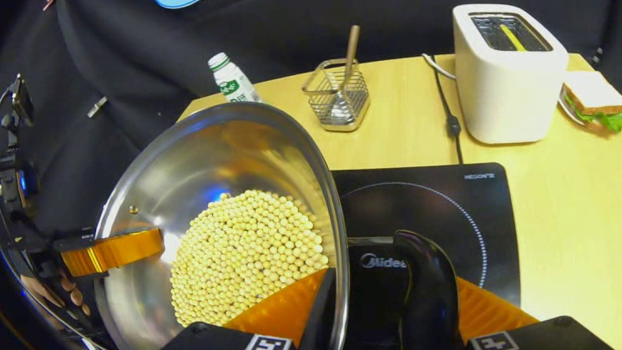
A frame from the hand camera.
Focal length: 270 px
the depth at the pot at (209, 182)?
Answer:
Approx. 26.5 cm
I'm wondering how far the pot at (209, 182) is from the spot at pixel (229, 261).
Answer:
Approx. 9.5 cm
What distance separates the spot at pixel (594, 152) from the camera?
Answer:
Approx. 21.8 cm
Camera-wise, the spot at pixel (447, 179) or the spot at pixel (229, 261), which is closer?
Answer:
The spot at pixel (229, 261)
